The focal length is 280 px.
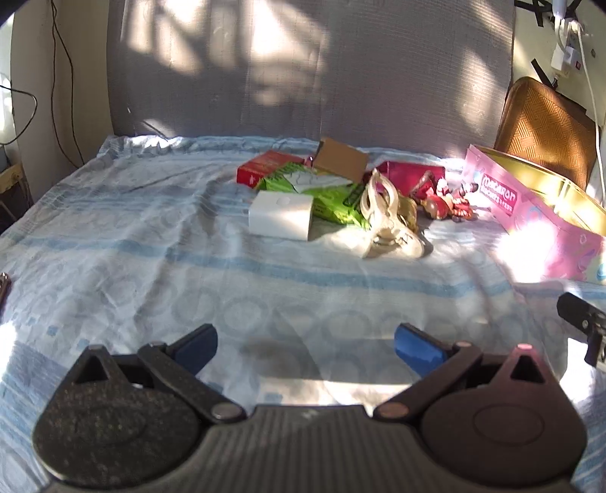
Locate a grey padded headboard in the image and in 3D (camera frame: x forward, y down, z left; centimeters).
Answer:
(303, 76), at (40.3, -30.7, 1.0)

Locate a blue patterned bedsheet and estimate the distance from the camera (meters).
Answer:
(152,247), 0.223 meters

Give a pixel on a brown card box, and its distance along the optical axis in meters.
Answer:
(341, 159), 0.352 meters

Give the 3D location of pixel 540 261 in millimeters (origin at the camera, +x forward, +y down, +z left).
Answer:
(246, 2, -269)

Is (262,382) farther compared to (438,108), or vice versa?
(438,108)

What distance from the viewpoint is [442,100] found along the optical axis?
410 mm

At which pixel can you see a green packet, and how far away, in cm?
(333, 197), 27.8 cm

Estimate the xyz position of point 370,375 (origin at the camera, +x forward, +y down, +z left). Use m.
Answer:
(0.153, 0.068, -0.036)

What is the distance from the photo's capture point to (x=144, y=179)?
0.350 metres

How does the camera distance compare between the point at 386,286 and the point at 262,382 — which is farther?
the point at 386,286

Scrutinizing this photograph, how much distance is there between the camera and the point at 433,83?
0.392 m

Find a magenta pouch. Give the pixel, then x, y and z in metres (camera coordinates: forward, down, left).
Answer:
(413, 173), at (0.322, -0.107, -0.129)

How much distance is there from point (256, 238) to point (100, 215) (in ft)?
0.678

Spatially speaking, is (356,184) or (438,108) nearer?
(356,184)

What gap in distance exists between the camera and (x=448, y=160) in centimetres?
46.7

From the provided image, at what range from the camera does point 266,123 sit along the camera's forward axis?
18.04 inches

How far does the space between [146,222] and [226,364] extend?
0.586ft

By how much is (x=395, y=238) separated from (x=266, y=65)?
1.211 ft

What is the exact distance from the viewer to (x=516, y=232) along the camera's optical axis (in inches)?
11.64

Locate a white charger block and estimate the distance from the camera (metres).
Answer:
(281,220), 0.243 metres

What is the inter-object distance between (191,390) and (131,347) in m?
0.118

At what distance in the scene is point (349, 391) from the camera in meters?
0.144

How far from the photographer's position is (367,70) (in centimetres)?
39.0
